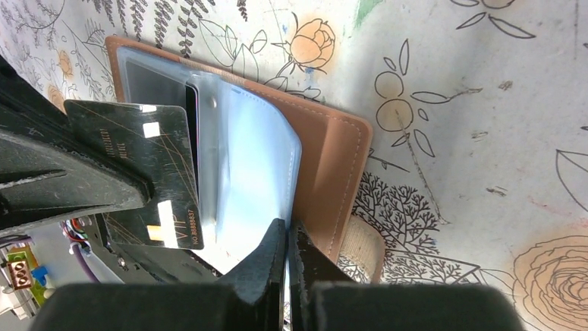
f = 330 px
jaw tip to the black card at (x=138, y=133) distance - 81mm.
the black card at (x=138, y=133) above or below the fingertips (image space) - Above.
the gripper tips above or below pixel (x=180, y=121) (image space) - Below.
